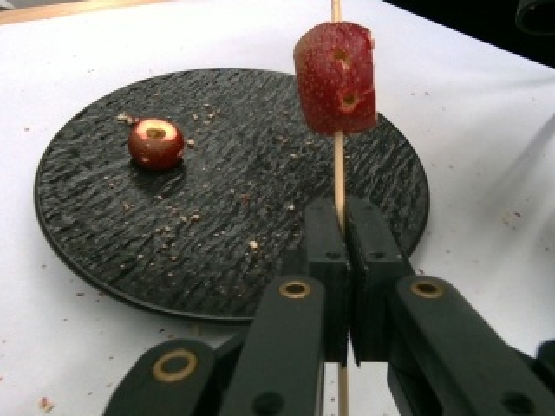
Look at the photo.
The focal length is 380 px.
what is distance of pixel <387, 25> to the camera 18.0 inches
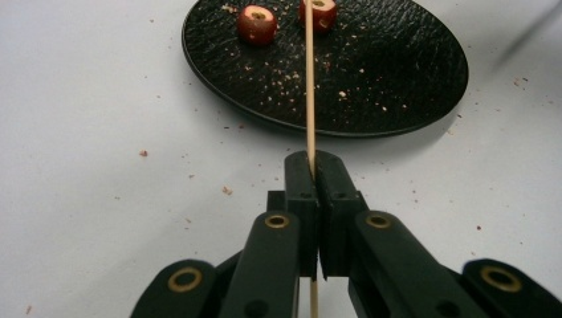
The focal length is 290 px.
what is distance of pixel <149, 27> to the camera 9.4 inches
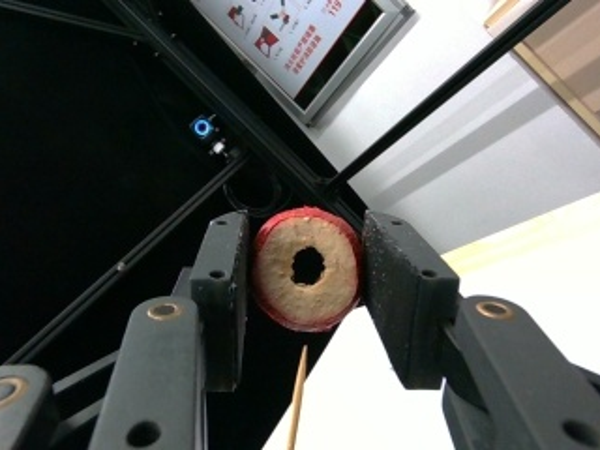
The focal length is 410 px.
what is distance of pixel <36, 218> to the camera 49.3 inches
